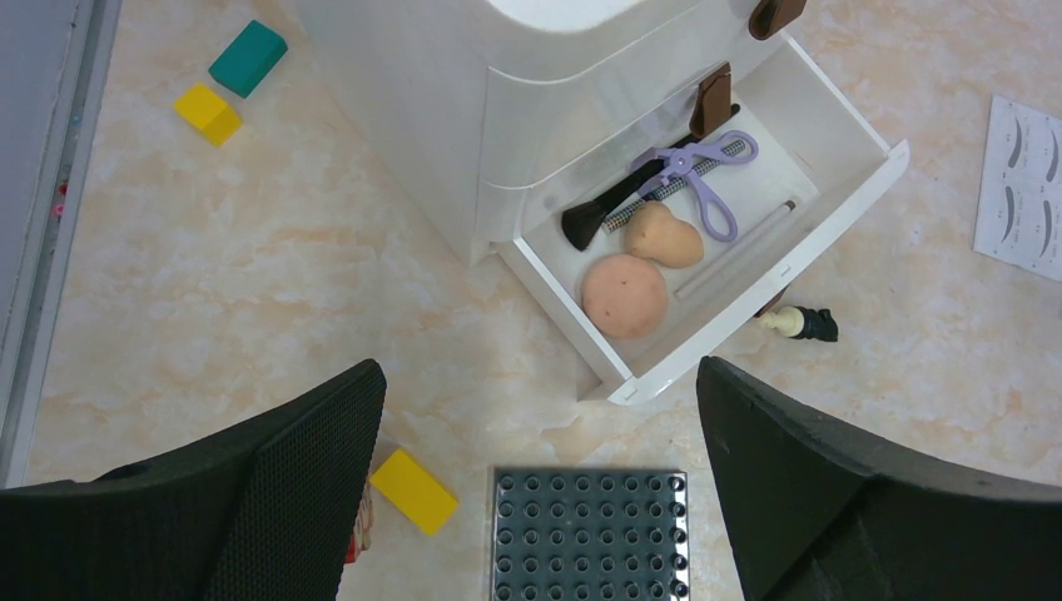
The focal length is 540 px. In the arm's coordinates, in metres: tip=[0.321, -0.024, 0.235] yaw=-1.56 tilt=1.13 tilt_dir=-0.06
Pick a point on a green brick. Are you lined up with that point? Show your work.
Green brick: at (248, 59)
Where the gripper would land if lowered straight down: (494, 413)
Gap right in the image ≈ -0.174 m
Gap up in the image ≈ 0.234 m
Image right, in the arm's axes = (cos(yaw), sin(yaw)) = (cos(-1.56), sin(-1.56)) = (0.011, -1.000)
Image up, in the arm's axes = (-sin(yaw), cos(yaw)) = (1.000, 0.011)
Move = gap right · image right + gap up · image up = -0.174 · (0.011, -1.000) + 0.234 · (1.000, 0.011) = (0.232, 0.177) m
Goal = tip + move = (0.321, -0.024) + (0.232, 0.177) = (0.553, 0.153) m
Distance to move = √(0.232² + 0.177²) = 0.292 m
Lined up (within 0.02 m)? 0.292 ≥ 0.02, so no
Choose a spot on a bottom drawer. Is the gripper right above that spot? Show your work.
Bottom drawer: at (828, 165)
Where the gripper would land if lowered straight down: (494, 413)
Gap right in the image ≈ 0.238 m
Gap up in the image ≈ 0.176 m
Image right, in the arm's axes = (cos(yaw), sin(yaw)) = (cos(-1.56), sin(-1.56)) = (0.011, -1.000)
Image up, in the arm's axes = (-sin(yaw), cos(yaw)) = (1.000, 0.011)
Move = gap right · image right + gap up · image up = 0.238 · (0.011, -1.000) + 0.176 · (1.000, 0.011) = (0.179, -0.236) m
Goal = tip + move = (0.321, -0.024) + (0.179, -0.236) = (0.500, -0.260) m
Distance to move = √(0.179² + (-0.236)²) = 0.296 m
Lined up (within 0.02 m)? 0.296 ≥ 0.02, so no
